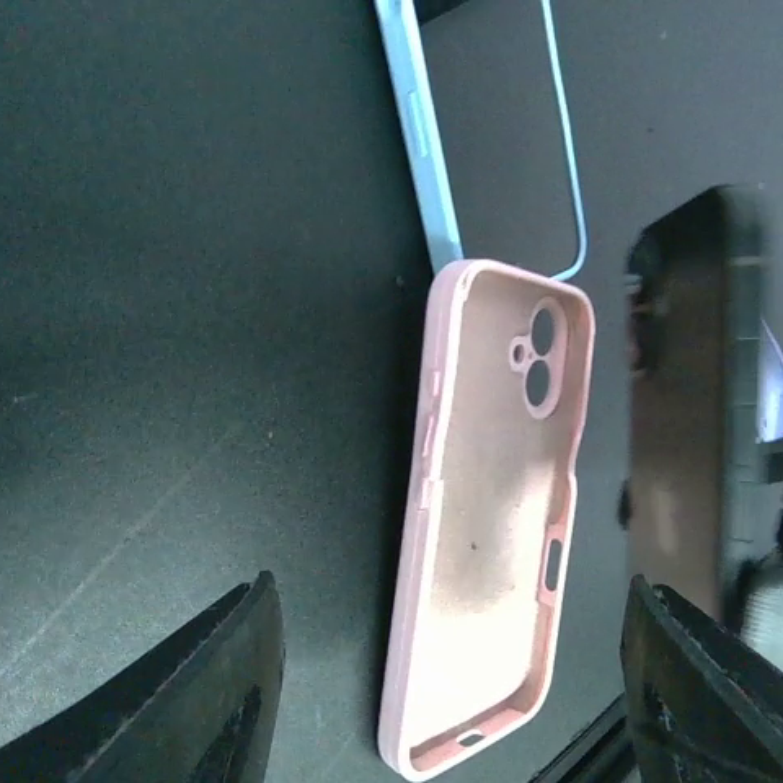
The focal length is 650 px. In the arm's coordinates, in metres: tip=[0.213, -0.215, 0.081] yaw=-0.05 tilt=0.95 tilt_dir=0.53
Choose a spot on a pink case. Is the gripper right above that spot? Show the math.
Pink case: at (491, 496)
Going straight down, the gripper lands at: (206, 546)
Gap right in the picture: about 0.091 m
Gap up in the picture: about 0.004 m
Picture right, in the arm's axes = (cos(yaw), sin(yaw)) = (cos(-0.05), sin(-0.05)) = (0.999, -0.050)
Picture up, in the arm's axes = (-sin(yaw), cos(yaw)) = (0.050, 0.999)
Move = gap right * picture right + gap up * picture up = 0.091 * (0.999, -0.050) + 0.004 * (0.050, 0.999) = (0.091, -0.001) m
Target = tip + move = (0.213, -0.215) + (0.091, -0.001) = (0.304, -0.216) m
Distance to move = sqrt(0.091^2 + (-0.001)^2) = 0.091 m
Lined up (within 0.02 m)? 0.091 >= 0.02, so no
